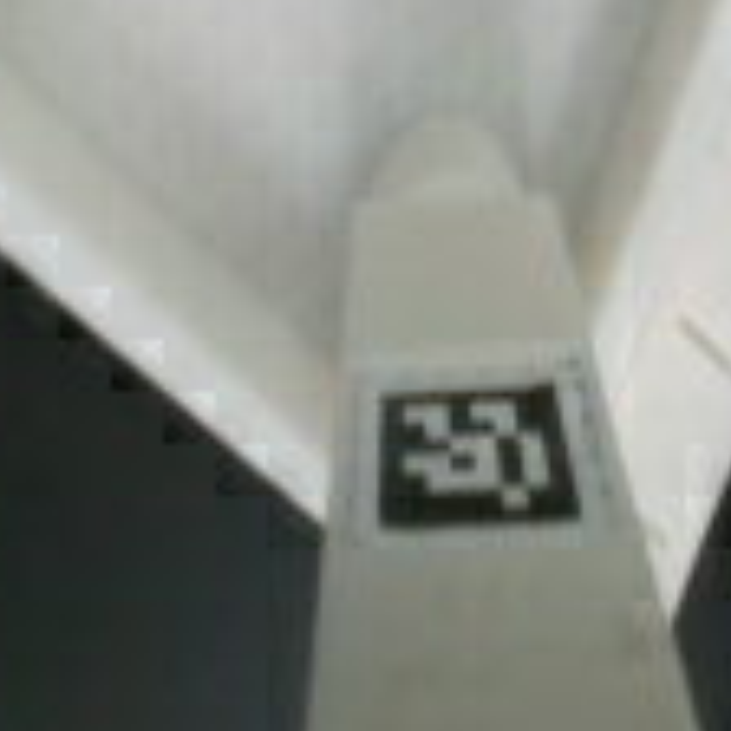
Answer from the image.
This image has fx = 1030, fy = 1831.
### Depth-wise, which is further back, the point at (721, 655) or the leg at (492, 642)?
the point at (721, 655)

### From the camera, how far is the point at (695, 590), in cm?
20.3cm

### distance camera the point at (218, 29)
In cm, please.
18.2cm

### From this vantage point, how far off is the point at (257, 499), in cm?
20.1cm

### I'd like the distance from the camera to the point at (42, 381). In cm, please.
19.7cm

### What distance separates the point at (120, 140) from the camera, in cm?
18.6cm

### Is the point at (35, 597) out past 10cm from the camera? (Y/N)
Y

